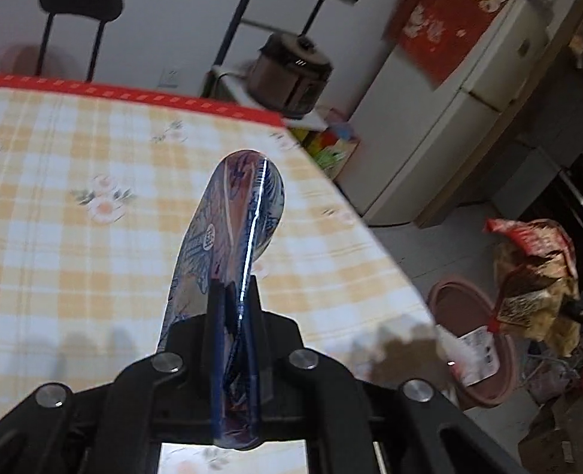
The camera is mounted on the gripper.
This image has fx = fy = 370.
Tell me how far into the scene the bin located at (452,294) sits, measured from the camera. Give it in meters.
0.668 meters.

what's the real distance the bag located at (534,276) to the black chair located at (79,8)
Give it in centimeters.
approx 107.6 centimeters

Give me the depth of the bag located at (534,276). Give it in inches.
The bag located at (534,276) sits about 9.6 inches away.

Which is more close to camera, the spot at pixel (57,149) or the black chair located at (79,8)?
I'd say the spot at pixel (57,149).

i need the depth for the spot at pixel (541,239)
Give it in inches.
Its depth is about 10.0 inches.

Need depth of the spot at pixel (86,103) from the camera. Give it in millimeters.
The depth is 443 millimeters.

